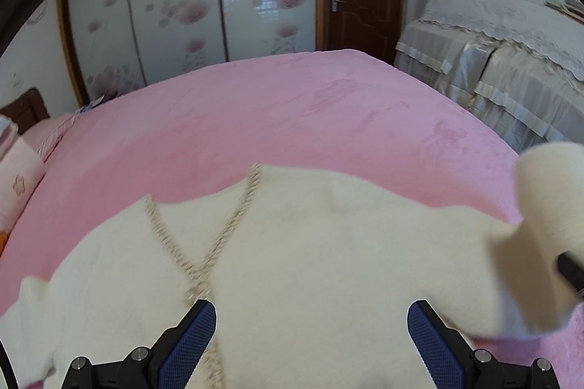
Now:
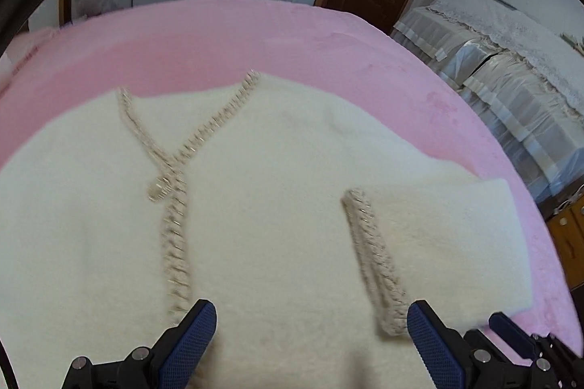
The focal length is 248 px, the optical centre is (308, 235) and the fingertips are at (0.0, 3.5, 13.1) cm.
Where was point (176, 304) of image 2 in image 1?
[213, 384]
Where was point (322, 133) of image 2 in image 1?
[321, 220]
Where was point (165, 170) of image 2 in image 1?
[193, 281]
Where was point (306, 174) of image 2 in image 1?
[306, 267]
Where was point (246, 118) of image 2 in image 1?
[254, 219]
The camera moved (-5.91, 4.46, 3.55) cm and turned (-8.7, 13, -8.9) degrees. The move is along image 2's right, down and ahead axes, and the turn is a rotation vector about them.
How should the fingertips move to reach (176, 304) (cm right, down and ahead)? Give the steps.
Match in image 1: (213, 384)
Lens distortion: too large to triangulate
Depth ≈ 13.5 cm
Right of the camera ≈ -8.3 cm
Down from the camera ≈ 4.3 cm
From the fingertips = (right, down, depth) - fingertips = (-8.3, 4.3, 13.5) - (0.0, 3.5, 13.1) = (-8.3, 0.8, 0.4) cm
Is that point where the fingertips would close? no
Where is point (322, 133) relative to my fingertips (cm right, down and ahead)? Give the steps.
Match in image 1: (321, 220)
Lens distortion: small
Corrected for the turn = (321, 220) rotated by (8.7, -13, 8.9) degrees = (269, 179)
Shift in x = 269 - 322 = -53 px
Pixels from centre = 269 - 308 = -39 px
Depth = (focal length × move right - pixels from centre × move ahead) / shift = (248 × (-5.91) - (-39) × 3.55) / (-53) = (-1465.68 - (-138.45)) / (-53) = -1327.23 / (-53) = 25.0 cm
Right of the camera ≈ 1.5 cm
Down from the camera ≈ -10.9 cm
From the fingertips = (right, down, depth) - fingertips = (1.5, -10.9, 25.0) - (0.0, 3.5, 13.1) = (1.5, -14.4, 11.9) cm
Is that point where the fingertips would close? no
